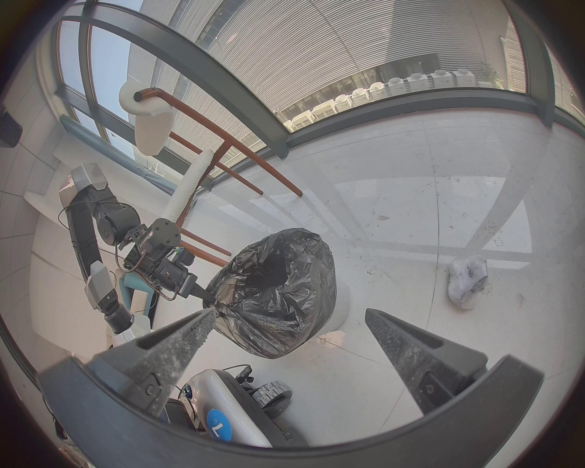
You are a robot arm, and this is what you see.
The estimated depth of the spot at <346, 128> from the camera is 703 mm.
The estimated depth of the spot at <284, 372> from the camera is 428 mm.
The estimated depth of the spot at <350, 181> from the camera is 572 mm.
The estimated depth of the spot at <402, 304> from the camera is 323 mm.
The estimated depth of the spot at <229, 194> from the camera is 1367 mm.
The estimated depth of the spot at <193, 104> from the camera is 788 mm.
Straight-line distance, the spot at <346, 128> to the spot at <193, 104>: 1042 mm.
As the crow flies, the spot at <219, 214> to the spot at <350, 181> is 1172 mm.
